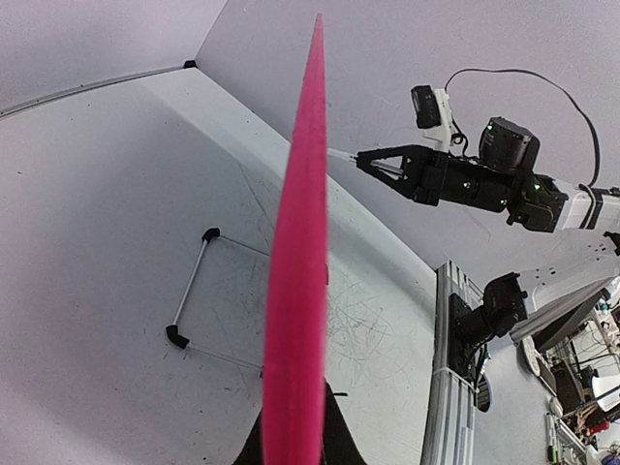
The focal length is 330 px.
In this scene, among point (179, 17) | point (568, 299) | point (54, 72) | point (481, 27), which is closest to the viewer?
point (54, 72)

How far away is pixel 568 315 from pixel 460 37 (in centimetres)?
101.5

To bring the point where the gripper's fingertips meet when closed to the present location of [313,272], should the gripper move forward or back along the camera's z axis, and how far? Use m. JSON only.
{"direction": "back", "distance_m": 0.036}

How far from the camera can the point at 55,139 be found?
12.83 inches

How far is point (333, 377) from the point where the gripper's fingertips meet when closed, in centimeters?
30.0

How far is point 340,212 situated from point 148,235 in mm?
364

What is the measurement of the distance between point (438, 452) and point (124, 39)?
0.79 meters

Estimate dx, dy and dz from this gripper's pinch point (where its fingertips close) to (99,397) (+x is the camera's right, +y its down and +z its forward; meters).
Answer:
(-0.165, 0.087, 0.115)

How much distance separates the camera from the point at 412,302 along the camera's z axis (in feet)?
1.85

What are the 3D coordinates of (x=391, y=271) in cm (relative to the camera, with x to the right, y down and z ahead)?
(16.5, 8.3, 58.7)

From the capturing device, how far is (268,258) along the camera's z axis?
426 millimetres

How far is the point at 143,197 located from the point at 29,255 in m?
0.16

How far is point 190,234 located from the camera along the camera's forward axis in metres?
0.37

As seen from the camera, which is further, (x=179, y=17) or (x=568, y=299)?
(x=568, y=299)

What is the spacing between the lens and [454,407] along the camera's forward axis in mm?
429

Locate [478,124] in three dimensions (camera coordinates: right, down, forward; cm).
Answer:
(34.2, -19.8, 55.7)

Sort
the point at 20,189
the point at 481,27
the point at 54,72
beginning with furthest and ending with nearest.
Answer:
the point at 481,27
the point at 54,72
the point at 20,189

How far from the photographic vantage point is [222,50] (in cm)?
65.5

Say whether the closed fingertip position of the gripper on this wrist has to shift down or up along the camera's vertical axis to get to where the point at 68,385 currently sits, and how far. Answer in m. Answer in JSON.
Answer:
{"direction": "down", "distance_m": 0.076}

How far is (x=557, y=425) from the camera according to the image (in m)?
0.58

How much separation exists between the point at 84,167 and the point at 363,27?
1.752 feet

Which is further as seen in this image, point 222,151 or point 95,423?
point 222,151

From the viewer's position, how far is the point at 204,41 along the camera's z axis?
650 millimetres

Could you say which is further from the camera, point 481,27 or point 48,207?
point 481,27

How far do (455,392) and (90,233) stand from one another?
1.841 feet

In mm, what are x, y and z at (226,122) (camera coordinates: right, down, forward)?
(-137, -189, 570)

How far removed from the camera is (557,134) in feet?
1.65
